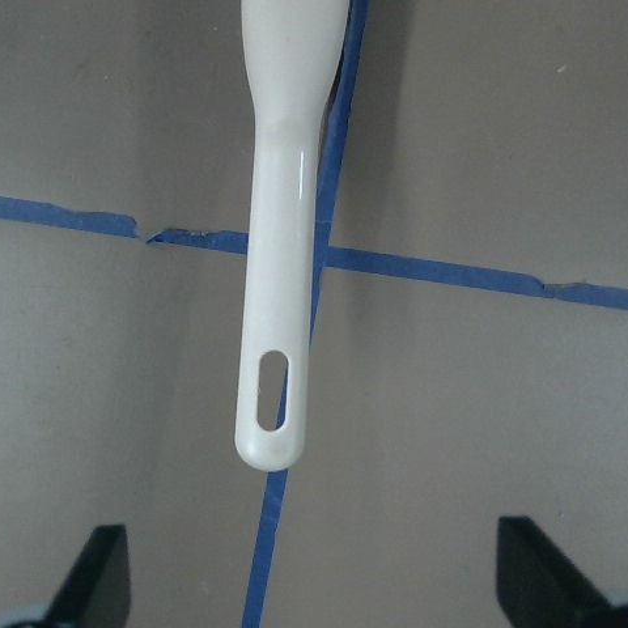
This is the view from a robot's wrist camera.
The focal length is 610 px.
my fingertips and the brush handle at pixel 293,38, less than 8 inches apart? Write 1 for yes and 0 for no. 1
